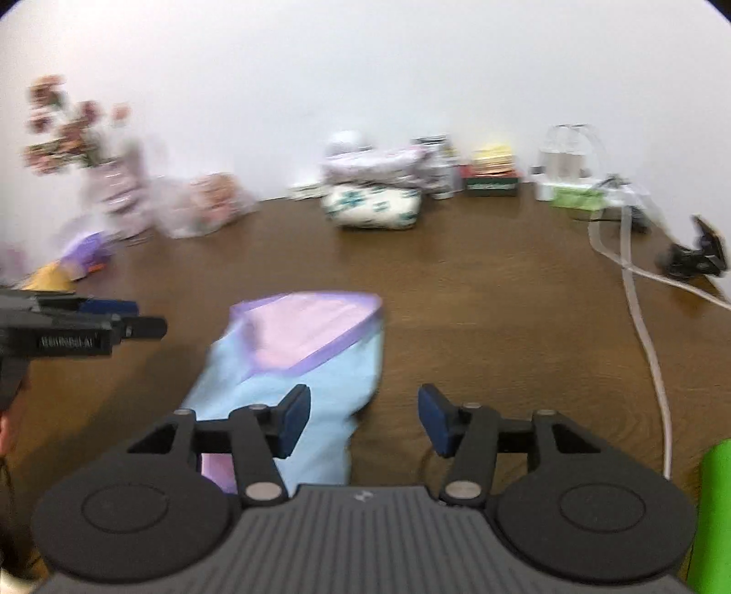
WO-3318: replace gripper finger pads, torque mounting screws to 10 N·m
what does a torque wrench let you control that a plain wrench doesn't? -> How much torque is applied to the fastener
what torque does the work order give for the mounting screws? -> 10 N·m
How far back from the lens is the surface at (156, 450)? -> It's 0.070 metres away.
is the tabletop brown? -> Yes, it's brown
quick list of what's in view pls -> A pink, purple and light blue cloth on a brown table, black gripper fingers, flowers, a few small packages, white cables and part of a black device at the left.
depth check: the surface at (156, 122) beyond the surface at (522, 62)? (yes/no) -> yes
nearer the camera? the garment at (311, 366) or the surface at (411, 109) -> The garment at (311, 366).
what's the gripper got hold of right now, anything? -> Nothing, the jaws look empty
